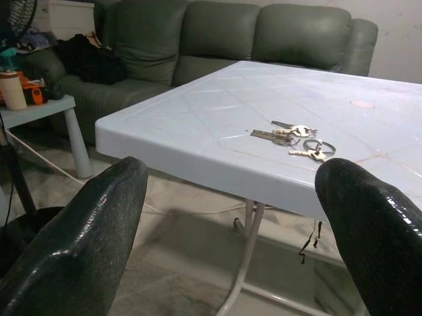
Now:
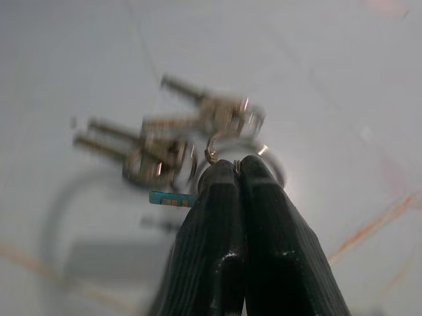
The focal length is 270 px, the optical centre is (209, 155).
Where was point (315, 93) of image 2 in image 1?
[332, 129]
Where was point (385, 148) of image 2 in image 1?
[363, 142]
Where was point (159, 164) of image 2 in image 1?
[281, 142]
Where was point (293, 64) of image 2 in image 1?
[321, 121]
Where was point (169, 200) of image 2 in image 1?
[289, 148]
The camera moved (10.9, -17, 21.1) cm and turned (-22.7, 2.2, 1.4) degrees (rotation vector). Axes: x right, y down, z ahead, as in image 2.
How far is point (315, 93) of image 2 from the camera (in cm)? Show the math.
Same point in image 1: (332, 129)
Lens distortion: small
With the camera's turn undone = (332, 129) rotated by (22.7, -2.2, -1.4) degrees = (332, 8)
Parallax in y = 8 − 93 = -85 px
Pixels from centre = 8 − 155 = -147 px
Depth = (focal length × move down − pixels from centre × move ahead) ÷ parallax = (270 × (-17) − (-147) × 21.1) ÷ (-85) = (-4590 − (-3101.7)) ÷ (-85) = -1488.3 ÷ (-85) = 17.5 cm
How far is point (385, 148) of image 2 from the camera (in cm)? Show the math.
Same point in image 1: (363, 142)
Lens distortion: small
With the camera's turn undone = (363, 142) rotated by (22.7, -2.2, -1.4) degrees = (363, 24)
Parallax in y = 24 − 148 = -124 px
Pixels from centre = 24 − 155 = -131 px
Depth = (focal length × move down − pixels from centre × move ahead) ÷ parallax = (270 × (-17) − (-131) × 21.1) ÷ (-124) = (-4590 − (-2764.1)) ÷ (-124) = -1825.9 ÷ (-124) = 14.7 cm
